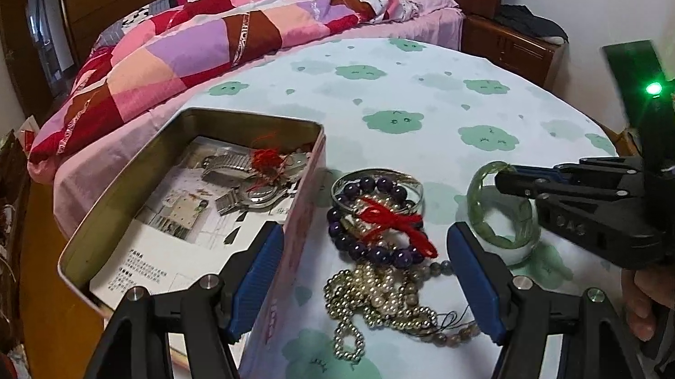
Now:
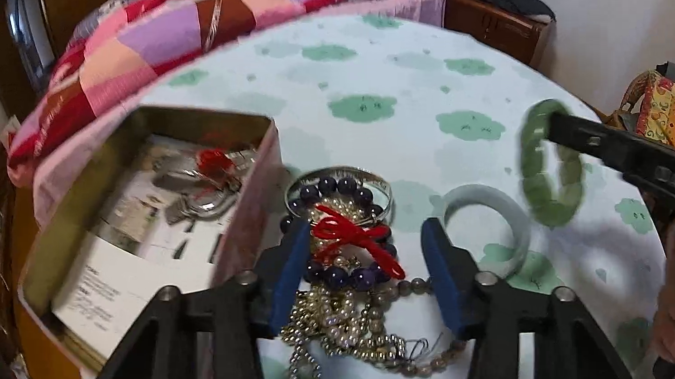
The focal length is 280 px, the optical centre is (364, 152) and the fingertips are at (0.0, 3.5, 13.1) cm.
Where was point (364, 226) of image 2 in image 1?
[401, 214]
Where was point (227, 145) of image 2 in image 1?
[274, 148]
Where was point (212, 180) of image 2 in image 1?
[264, 176]
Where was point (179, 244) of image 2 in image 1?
[230, 231]
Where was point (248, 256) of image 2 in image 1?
[301, 240]
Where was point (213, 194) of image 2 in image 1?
[264, 188]
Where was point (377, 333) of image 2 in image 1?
[413, 305]
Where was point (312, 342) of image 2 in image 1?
[355, 315]
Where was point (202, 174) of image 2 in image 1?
[256, 170]
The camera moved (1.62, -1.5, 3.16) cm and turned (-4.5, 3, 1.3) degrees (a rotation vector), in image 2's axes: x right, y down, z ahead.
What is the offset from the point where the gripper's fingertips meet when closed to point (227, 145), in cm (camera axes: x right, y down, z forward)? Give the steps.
Match in image 1: (274, 148)
Lens distortion: too large to triangulate
Depth ≈ 20.6 cm
Right of the camera ≈ -11.1 cm
Down from the camera ≈ -0.6 cm
From the fingertips = (right, down, depth) − fingertips = (-11.1, -0.6, 20.6) − (0.0, 3.5, 13.1) = (-11.1, -4.1, 7.5) cm
Between the fingers? no
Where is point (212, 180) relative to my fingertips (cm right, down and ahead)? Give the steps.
Match in image 1: (264, 176)
Lens distortion: too large to triangulate
Depth ≈ 16.9 cm
Right of the camera ≈ -10.3 cm
Down from the camera ≈ 1.9 cm
From the fingertips = (right, down, depth) − fingertips = (-10.3, 1.9, 16.9) − (0.0, 3.5, 13.1) = (-10.3, -1.6, 3.8) cm
Between the fingers? no
